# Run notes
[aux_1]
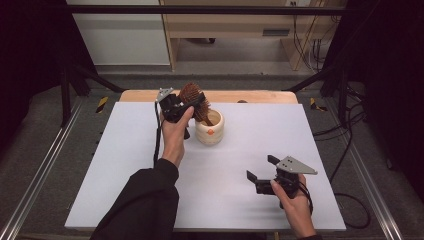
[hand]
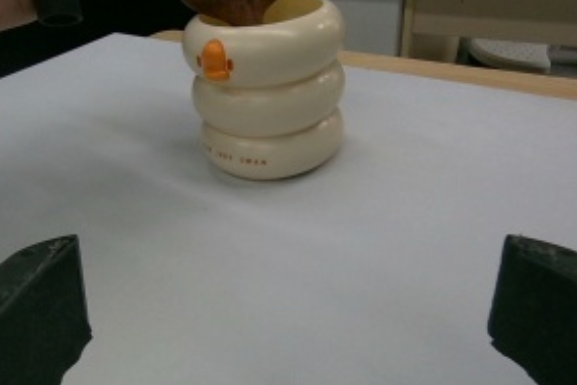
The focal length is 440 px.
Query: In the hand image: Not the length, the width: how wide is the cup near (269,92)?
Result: 3.8 in.
